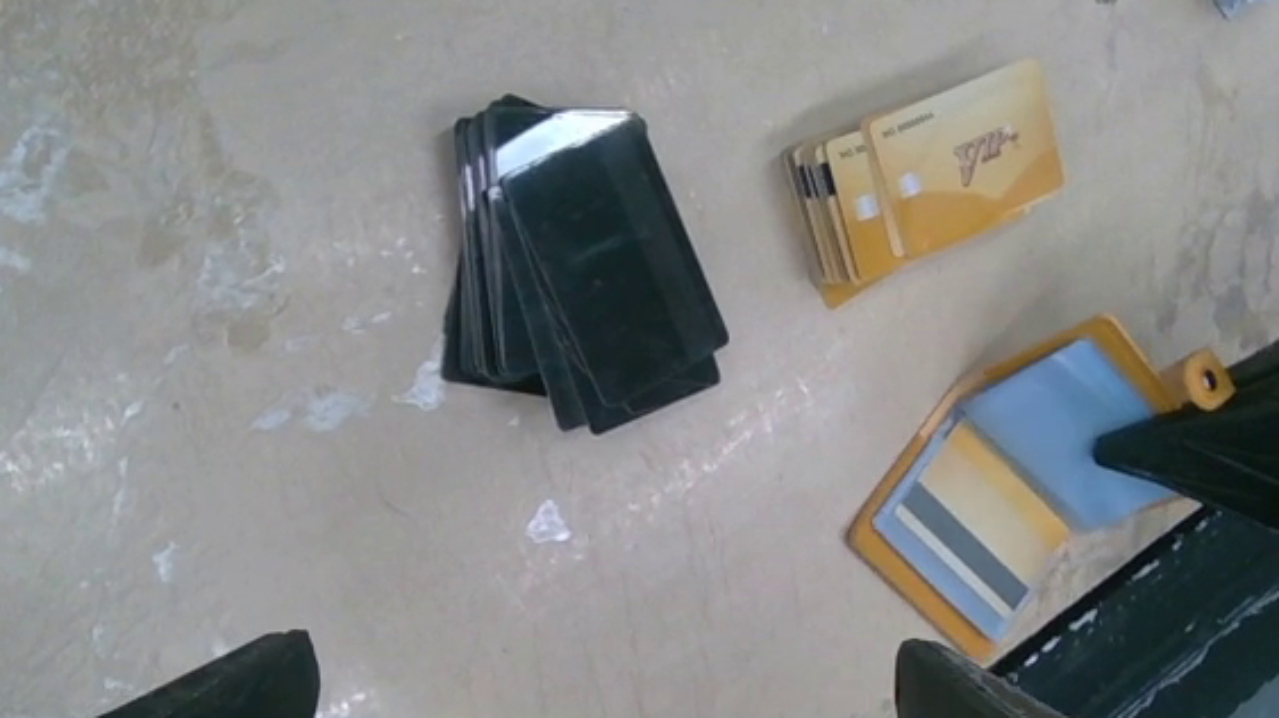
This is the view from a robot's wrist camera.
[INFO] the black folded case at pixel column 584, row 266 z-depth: 33 cm.
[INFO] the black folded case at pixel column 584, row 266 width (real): 9 cm.
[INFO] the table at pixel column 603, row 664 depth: 39 cm.
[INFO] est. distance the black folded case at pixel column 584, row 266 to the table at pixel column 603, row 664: 16 cm.
